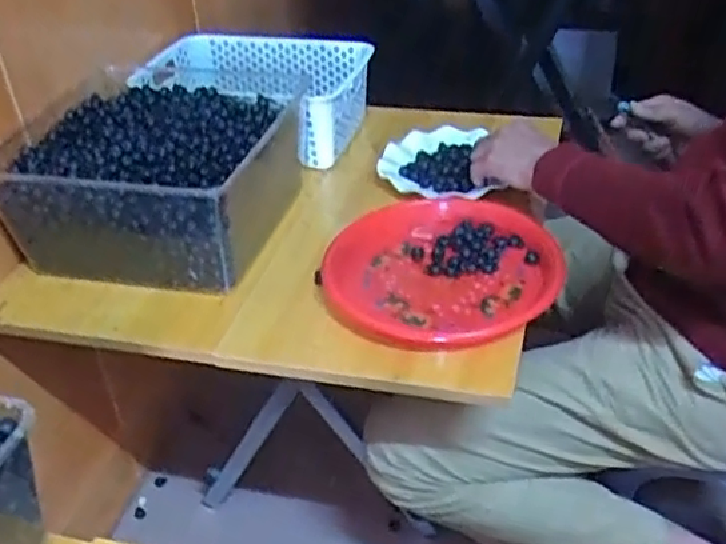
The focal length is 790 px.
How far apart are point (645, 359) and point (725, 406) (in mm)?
93

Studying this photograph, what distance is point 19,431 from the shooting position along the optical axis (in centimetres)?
53.7

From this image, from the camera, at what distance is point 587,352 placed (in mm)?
863

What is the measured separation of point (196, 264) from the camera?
0.86 m

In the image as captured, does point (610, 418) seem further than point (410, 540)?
No

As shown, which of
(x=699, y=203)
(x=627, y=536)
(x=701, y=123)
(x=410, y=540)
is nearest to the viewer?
(x=699, y=203)

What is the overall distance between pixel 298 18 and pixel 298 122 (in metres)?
1.24

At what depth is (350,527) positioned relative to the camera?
1.20 metres

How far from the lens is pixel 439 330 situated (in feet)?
2.63

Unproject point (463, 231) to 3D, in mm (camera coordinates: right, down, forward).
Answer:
(116, -47, 906)

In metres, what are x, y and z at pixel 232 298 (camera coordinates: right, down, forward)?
(-0.143, 0.029, 0.877)

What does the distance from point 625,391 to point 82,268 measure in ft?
2.03

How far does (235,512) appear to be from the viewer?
48.07 inches

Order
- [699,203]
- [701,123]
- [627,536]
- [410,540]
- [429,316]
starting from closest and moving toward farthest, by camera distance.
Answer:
[699,203] → [429,316] → [627,536] → [701,123] → [410,540]

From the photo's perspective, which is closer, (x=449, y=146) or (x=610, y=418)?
(x=610, y=418)

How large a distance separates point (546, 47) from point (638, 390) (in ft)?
4.43

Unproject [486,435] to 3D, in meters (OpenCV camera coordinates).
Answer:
(0.135, 0.179, 0.863)

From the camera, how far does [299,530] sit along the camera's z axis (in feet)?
3.94

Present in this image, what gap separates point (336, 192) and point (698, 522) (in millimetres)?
668

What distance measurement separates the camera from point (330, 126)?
1.04 meters

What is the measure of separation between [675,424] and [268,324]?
451mm

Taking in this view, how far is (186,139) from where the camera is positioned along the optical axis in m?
0.98
